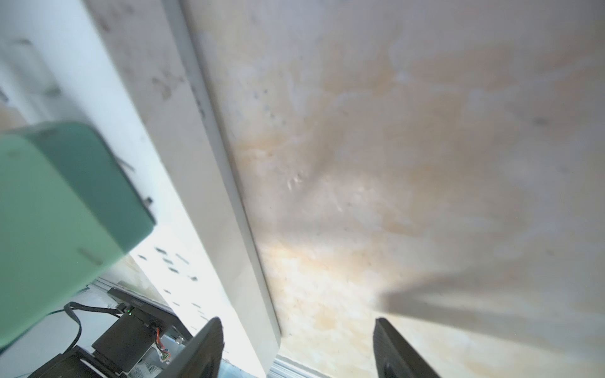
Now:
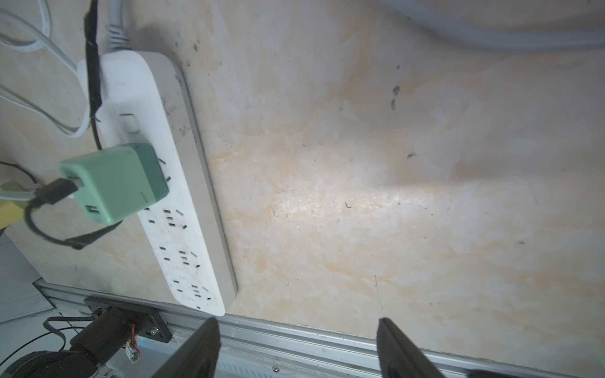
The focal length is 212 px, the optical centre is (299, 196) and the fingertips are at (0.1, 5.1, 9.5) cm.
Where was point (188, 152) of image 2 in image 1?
[182, 136]
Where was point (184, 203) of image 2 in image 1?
[187, 244]
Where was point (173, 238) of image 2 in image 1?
[179, 284]
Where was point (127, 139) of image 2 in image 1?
[46, 110]
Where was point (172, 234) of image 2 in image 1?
[177, 280]
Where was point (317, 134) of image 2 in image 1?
out of view
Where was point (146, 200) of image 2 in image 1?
[97, 261]
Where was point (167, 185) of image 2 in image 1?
[149, 211]
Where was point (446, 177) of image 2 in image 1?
out of view
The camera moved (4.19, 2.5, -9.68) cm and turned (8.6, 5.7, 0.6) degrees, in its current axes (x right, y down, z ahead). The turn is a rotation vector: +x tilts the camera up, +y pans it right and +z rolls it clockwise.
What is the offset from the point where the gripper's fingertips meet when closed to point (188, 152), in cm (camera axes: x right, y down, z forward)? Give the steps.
In image 1: (182, 136)
Lens distortion: small
Without the rotation = (182, 136) rotated by (-8.6, -5.7, -0.6) degrees = (157, 168)
Parallax in x = 157 - 188 = -31 px
Pixels from centre = 157 - 299 = -142 px
Depth = (focal length * move right - pixels from centre * move ahead) / parallax = (212 * 4.19 - (-142) * (-9.68)) / (-31) = (888.28 - 1374.56) / (-31) = -486.28 / (-31) = 15.7 cm
Right of the camera ~ -8.2 cm
Down from the camera ~ -3.0 cm
Offset = (right, down, depth) - fingertips = (-8.2, -3.0, 15.7) - (0.1, 5.1, 9.5) = (-8.3, -8.1, 6.2) cm
Would closing now pinch that exact spot? no
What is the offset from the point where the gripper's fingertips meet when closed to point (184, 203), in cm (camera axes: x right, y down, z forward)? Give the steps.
In image 1: (187, 244)
Lens distortion: small
Without the rotation = (187, 244) rotated by (-8.6, -5.7, -0.6) degrees = (153, 285)
Parallax in y = 285 - 203 = 82 px
Pixels from centre = 285 - 196 = 89 px
Depth = (focal length * move down - pixels from centre * move ahead) / parallax = (212 * 2.5 - 89 * (-9.68)) / 82 = (530 - (-861.52)) / 82 = 1391.52 / 82 = 17.0 cm
Right of the camera = (x - centre x) * depth / focal length = (184 - 299) * 17.0 / 212 = -9.2 cm
Down from the camera = (y - centre y) * depth / focal length = (203 - 196) * 17.0 / 212 = 0.6 cm
Offset = (right, down, depth) - fingertips = (-9.2, 0.6, 17.0) - (0.1, 5.1, 9.5) = (-9.3, -4.5, 7.5) cm
Would closing now pinch that exact spot? no
